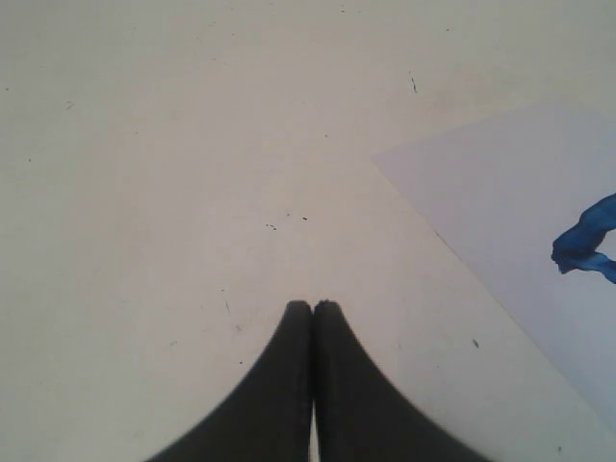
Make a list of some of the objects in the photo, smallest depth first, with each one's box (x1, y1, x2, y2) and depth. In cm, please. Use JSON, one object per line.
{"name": "blue cloth", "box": [552, 193, 616, 284], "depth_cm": 30.4}
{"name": "white paper sheet", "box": [375, 102, 616, 428], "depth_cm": 34.5}

